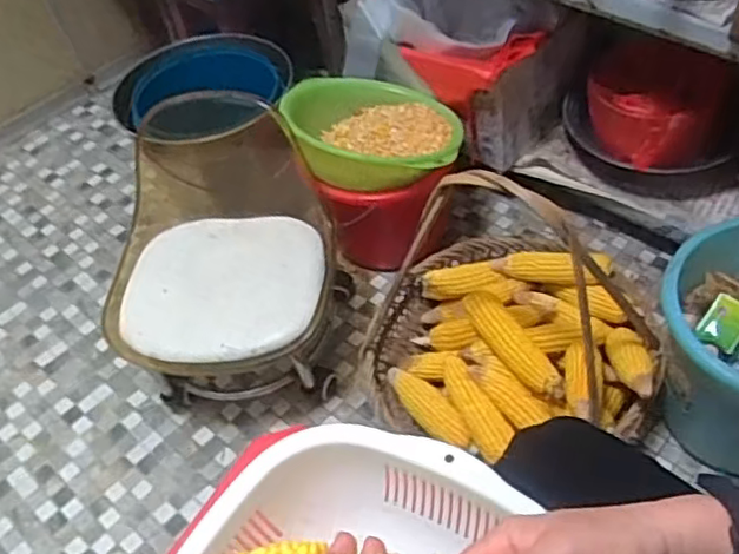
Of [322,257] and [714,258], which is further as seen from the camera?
[322,257]

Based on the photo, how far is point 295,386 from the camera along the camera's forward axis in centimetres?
119.4

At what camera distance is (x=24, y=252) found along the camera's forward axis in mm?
1498

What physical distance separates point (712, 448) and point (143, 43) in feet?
4.802

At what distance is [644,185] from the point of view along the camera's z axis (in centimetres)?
122.0

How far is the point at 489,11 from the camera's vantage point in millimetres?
1214

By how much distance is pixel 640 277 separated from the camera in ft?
4.062

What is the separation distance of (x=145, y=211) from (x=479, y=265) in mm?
720

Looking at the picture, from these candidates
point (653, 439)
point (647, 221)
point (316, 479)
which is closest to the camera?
point (316, 479)

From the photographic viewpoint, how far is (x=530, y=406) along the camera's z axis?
39.35 inches

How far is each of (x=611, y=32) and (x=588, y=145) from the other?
7.02 inches

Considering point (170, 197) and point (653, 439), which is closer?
point (653, 439)

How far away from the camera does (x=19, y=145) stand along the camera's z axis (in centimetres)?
168.1

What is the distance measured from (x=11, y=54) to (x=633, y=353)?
4.703 ft

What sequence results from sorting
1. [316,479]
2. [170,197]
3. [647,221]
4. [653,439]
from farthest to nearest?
[170,197], [647,221], [653,439], [316,479]

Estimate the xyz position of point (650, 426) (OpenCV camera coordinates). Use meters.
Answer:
(0.416, 0.221, 1.065)

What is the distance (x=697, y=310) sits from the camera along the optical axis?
3.162 feet

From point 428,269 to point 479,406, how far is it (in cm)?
25.7

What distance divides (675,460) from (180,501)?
0.735m

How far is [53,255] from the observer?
1.493 meters

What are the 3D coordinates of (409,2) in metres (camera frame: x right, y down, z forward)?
(0.070, -0.468, 1.268)

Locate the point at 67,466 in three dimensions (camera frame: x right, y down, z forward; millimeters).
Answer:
(-467, 295, 1197)

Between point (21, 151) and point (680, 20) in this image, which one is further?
point (21, 151)
